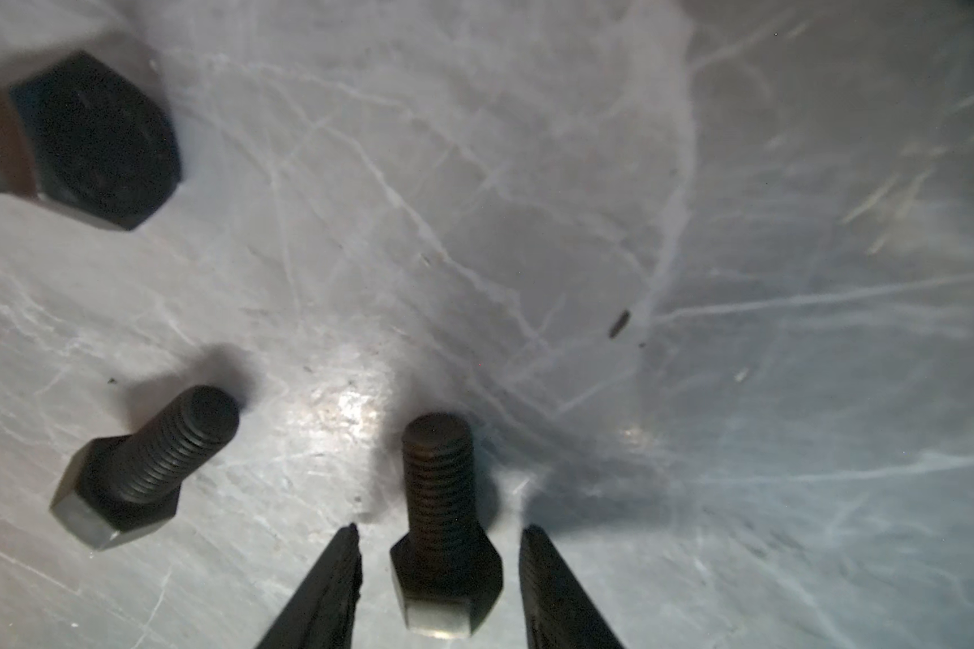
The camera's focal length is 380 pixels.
> Give the two-axis move, ignoring depth, that centers the gripper on the black bolt at x=438, y=470.
a. 0.1 cm to the right, 2.8 cm down b. 0.1 cm to the right, 2.8 cm up
b
